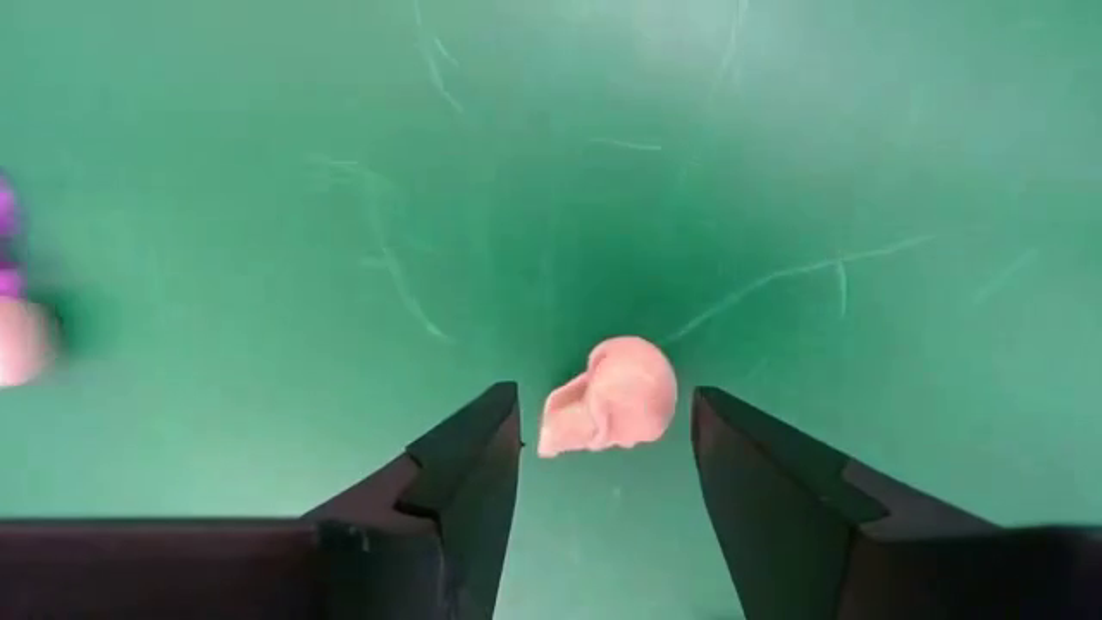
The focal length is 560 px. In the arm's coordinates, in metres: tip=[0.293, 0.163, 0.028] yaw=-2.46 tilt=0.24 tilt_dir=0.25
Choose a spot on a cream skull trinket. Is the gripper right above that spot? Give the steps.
Cream skull trinket: at (606, 400)
Spot straight below the gripper: (615, 397)
Offset right in the picture ≈ -0.001 m
Offset up in the picture ≈ 0.000 m
Picture right, in the arm's axes = (cos(yaw), sin(yaw)) = (cos(-2.46), sin(-2.46)) = (-0.777, -0.630)
Picture up, in the arm's axes = (-sin(yaw), cos(yaw)) = (0.630, -0.777)
Move = offset right * picture right + offset up * picture up = -0.001 * (-0.777, -0.630) + 0.000 * (0.630, -0.777) = (0.001, 0.001) m
New position = tip + move = (0.293, 0.163) + (0.001, 0.001) = (0.294, 0.164) m
Length of the move = sqrt(0.001^2 + 0.001^2) = 0.001 m
Lined up (within 0.02 m)? 0.001 < 0.02, so yes
